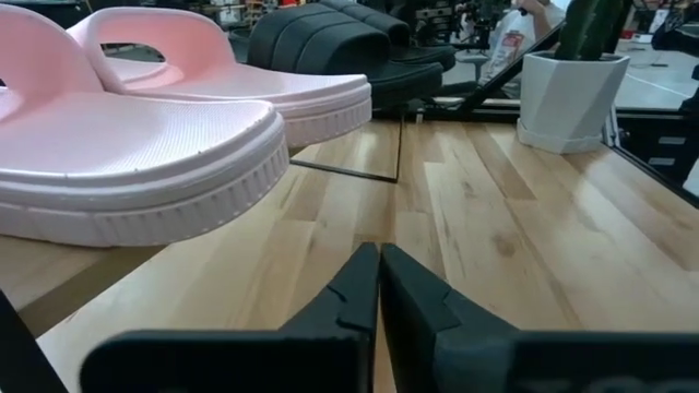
Prompt: In the gripper's own frame, what's the up/down move from the current aim to the pink slides at (143, 164), in inches? Format: JSON Positive means down.
Response: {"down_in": -1.2}

Prompt: How far left/right must the TCP travel to sit in line with the pink slides at (143, 164), in inches? Format: JSON Use signs: + is right.
Response: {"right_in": -2.7}

